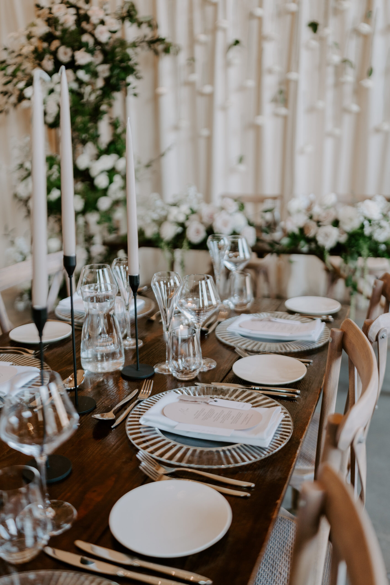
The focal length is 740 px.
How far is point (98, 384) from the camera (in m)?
1.636
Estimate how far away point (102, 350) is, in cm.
169.2
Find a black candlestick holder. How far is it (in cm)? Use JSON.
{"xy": [53, 461], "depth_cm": 131.3}
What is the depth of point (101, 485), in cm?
124.9
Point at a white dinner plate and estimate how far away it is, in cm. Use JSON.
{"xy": [169, 518], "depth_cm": 116.0}
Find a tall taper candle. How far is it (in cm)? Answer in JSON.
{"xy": [38, 195], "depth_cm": 116.4}
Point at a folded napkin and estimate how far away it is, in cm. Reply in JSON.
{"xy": [214, 433], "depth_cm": 136.0}
